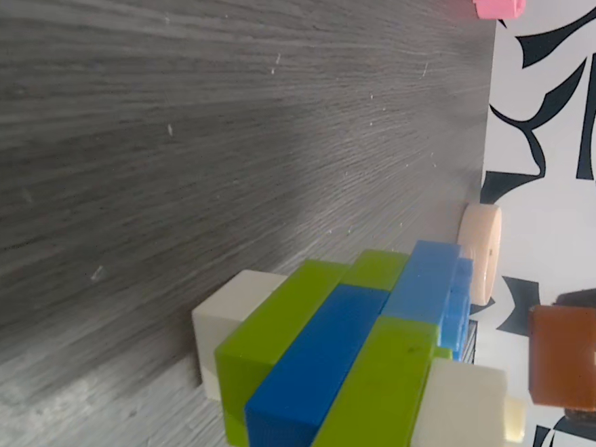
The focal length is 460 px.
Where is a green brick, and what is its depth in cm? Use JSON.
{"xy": [272, 327], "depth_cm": 13.2}
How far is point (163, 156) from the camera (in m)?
0.126
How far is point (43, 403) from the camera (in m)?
0.105
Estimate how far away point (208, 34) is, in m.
0.135
